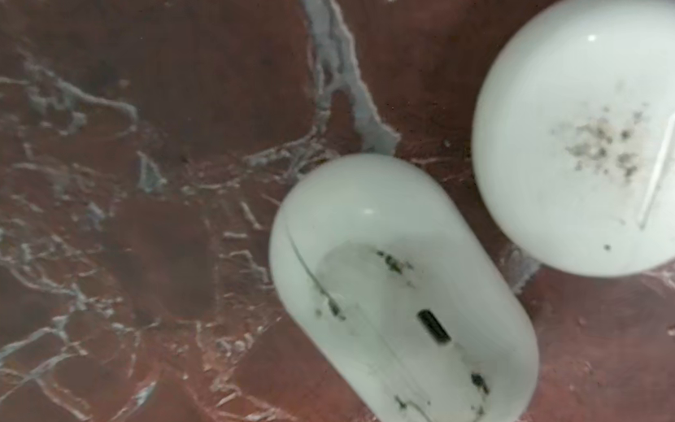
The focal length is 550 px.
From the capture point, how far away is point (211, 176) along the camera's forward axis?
12.7 centimetres

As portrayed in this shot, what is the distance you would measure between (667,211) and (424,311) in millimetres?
47

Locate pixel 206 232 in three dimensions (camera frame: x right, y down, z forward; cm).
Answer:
(-2.9, 0.5, 13.3)

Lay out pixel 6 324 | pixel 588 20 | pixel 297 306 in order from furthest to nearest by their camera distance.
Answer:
pixel 6 324 > pixel 297 306 > pixel 588 20

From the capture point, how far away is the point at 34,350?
0.157m

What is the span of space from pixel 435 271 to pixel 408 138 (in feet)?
0.095

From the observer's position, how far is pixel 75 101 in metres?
0.127

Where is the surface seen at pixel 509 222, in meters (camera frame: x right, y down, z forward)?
(0.032, 0.002, 0.097)

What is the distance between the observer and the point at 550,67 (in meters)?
0.086

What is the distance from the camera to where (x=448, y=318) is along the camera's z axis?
0.102m

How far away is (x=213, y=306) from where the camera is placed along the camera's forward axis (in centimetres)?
14.1

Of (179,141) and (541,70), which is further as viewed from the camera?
(179,141)

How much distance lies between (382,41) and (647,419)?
10.9cm

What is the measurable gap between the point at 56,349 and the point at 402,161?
106 mm

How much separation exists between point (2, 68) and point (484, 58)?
100 millimetres

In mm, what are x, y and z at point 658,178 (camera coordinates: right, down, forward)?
(55, -5, 85)

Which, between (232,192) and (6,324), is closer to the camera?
(232,192)

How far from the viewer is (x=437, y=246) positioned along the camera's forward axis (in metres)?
0.099

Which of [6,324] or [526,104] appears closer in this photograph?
[526,104]

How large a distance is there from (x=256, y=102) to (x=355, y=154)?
25 mm

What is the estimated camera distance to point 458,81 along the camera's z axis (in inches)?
4.24

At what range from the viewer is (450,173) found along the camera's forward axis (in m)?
0.115

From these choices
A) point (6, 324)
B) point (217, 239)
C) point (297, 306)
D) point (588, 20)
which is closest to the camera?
point (588, 20)
